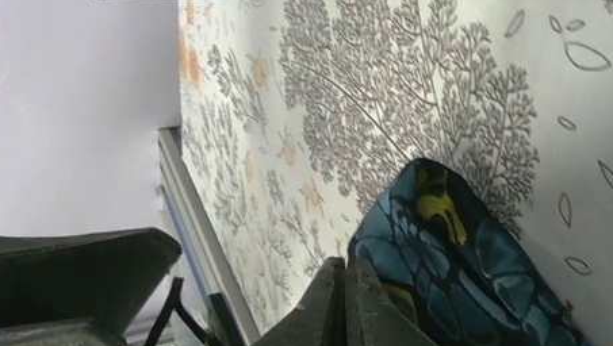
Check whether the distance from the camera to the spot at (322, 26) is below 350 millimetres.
yes
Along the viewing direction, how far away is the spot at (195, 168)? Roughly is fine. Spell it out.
four hundred seventy millimetres
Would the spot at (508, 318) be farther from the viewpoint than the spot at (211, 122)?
no
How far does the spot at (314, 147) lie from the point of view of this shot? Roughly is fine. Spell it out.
two hundred forty-two millimetres
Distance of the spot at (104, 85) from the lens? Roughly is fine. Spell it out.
five hundred fifty millimetres
